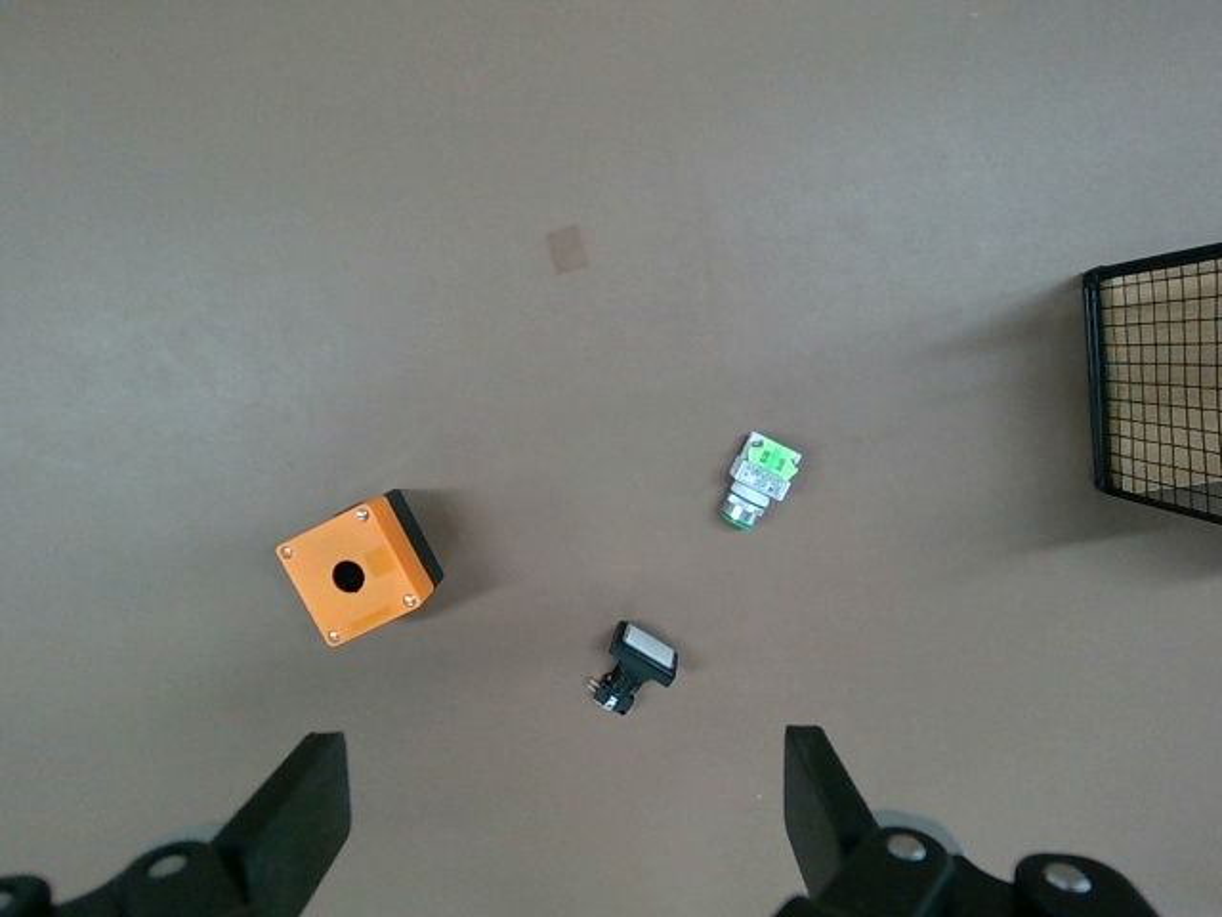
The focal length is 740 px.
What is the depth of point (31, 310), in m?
0.52
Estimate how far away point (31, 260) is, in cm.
51.8
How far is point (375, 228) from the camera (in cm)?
51.1
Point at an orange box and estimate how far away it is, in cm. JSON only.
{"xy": [363, 568], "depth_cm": 47.9}
